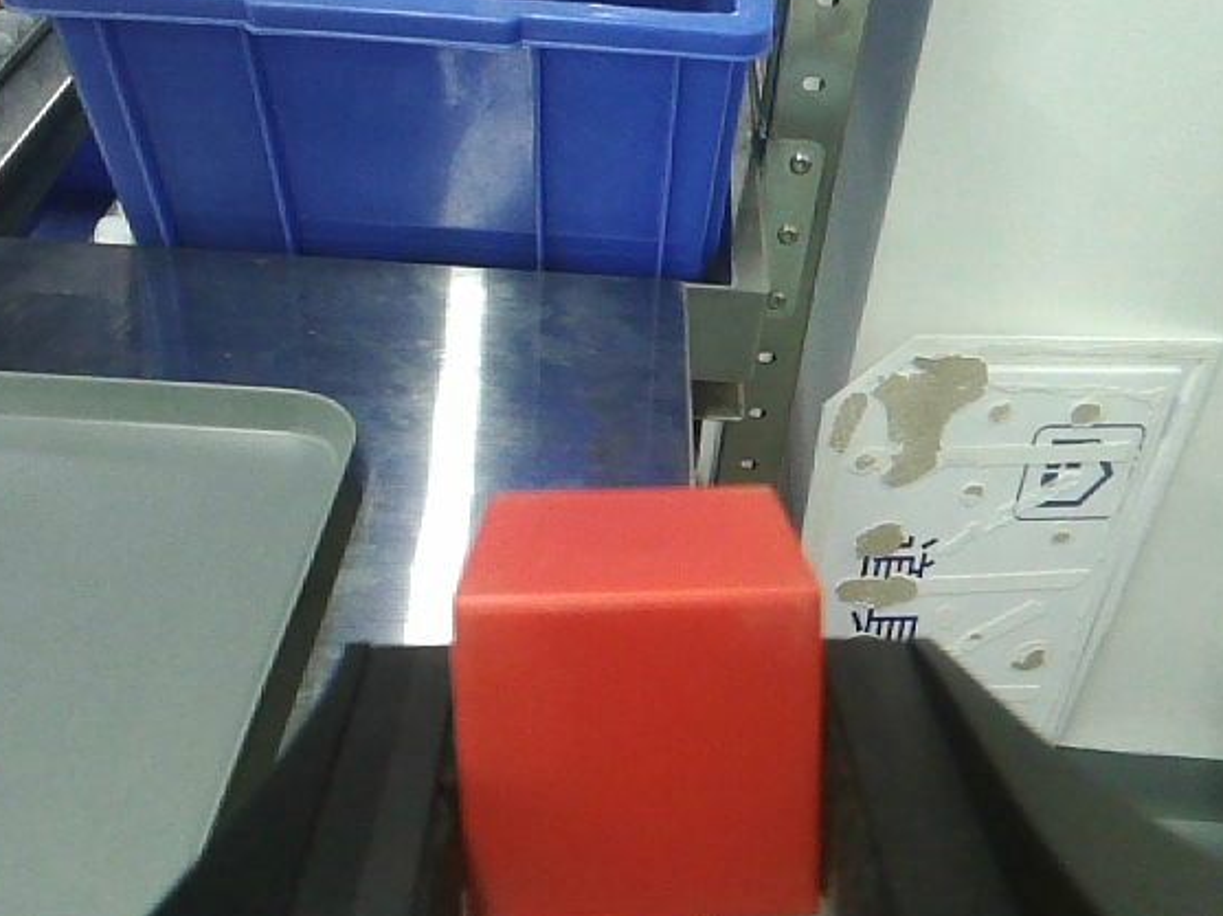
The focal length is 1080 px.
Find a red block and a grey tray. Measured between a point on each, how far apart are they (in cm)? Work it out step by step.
Red block: pixel (640, 653), depth ≈ 9.4 cm
Grey tray: pixel (126, 523), depth ≈ 39.3 cm
Offset across the image ≈ 18.5 cm
Depth offset = 39.3 - 9.4 = 29.9 cm
Total distance = sqrt(offset across the image^2 + depth offset^2) = sqrt(18.5^2 + 29.9^2) = 35.2 cm
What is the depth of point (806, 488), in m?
0.918
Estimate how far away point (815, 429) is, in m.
0.899
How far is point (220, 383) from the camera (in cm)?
47.5
